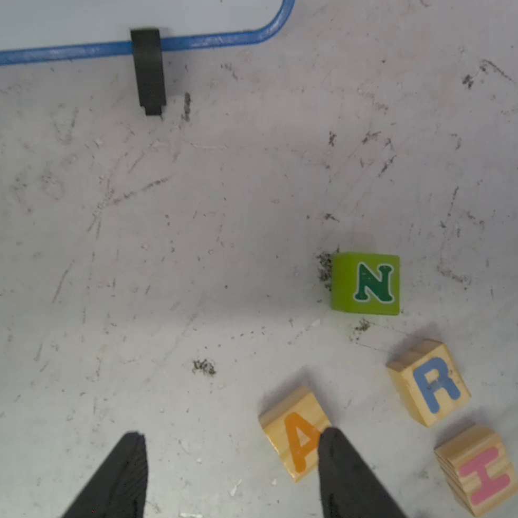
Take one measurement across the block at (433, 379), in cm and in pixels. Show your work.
Real size ≈ 3.2 cm
Edges: (401, 397), (456, 368)
Size in pixels = √((456 − 401)² + (397 − 368)²) = 62 px
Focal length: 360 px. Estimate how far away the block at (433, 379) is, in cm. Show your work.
Depth = focal length × real size ÷ size in pixels = 360 × 3.2 ÷ 62 = 18.6 cm
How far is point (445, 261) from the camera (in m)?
0.213
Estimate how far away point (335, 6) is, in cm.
22.3
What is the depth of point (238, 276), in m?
0.197
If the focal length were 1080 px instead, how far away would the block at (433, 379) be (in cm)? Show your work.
Depth = focal length × real size ÷ size in pixels = 1080 × 3.2 ÷ 62 = 55.7 cm
